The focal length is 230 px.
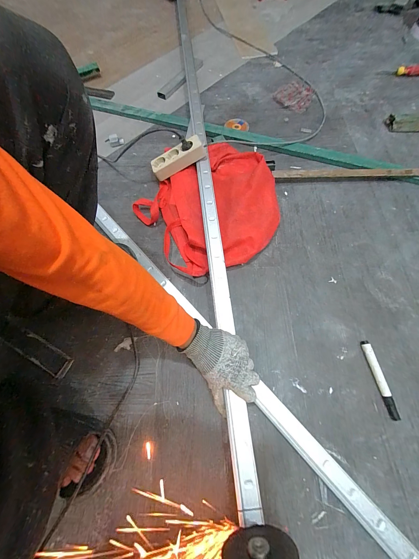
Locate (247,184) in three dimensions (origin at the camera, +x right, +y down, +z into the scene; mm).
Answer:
(96, -248, 575)

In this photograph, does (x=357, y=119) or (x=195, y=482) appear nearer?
(x=195, y=482)

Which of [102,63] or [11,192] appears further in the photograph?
[102,63]

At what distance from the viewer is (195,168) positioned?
0.635 metres

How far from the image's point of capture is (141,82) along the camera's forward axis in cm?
84.5

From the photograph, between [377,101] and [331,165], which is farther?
[377,101]

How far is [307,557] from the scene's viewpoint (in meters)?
0.450

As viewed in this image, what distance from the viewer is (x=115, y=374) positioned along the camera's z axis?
0.525m

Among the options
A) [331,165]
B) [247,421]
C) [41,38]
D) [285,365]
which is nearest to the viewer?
[41,38]

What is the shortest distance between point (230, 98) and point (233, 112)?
0.255 ft

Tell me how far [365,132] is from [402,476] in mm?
897

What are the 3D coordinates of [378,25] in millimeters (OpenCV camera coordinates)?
(731, -1100, 905)

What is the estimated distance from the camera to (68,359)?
1.715ft

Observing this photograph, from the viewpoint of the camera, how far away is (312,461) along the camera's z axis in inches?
18.51

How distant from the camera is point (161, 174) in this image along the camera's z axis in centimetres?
63.7

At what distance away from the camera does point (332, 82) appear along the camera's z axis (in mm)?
835

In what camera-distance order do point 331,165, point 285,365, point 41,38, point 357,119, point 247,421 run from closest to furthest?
point 41,38 → point 247,421 → point 285,365 → point 331,165 → point 357,119

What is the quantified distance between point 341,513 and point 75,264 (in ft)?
1.956

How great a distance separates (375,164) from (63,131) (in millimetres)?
797

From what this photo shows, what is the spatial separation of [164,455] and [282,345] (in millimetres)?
315

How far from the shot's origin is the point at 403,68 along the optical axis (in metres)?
0.808

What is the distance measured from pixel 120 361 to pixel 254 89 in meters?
1.010

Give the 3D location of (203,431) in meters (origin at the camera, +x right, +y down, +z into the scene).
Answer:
(-0.014, 0.289, 0.495)
